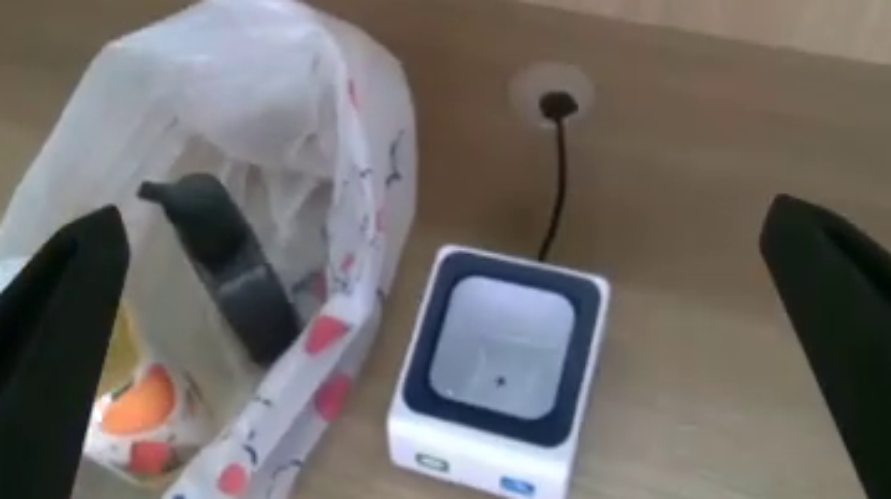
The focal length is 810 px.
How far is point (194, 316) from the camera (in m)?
0.498
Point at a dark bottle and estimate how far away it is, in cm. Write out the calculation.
Position in the image: (199, 209)
Edges: (200, 277), (256, 239)
Apparent size = sqrt((256 - 200)^2 + (277 - 239)^2) = 68 px
True size: about 3.3 cm
Distance from the camera = focal length * true size / apparent size = 810 * 3.3 / 68 = 39.3 cm
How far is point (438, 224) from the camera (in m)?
0.517
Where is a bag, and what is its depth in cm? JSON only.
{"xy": [249, 90], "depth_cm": 50.4}
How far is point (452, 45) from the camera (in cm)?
59.9
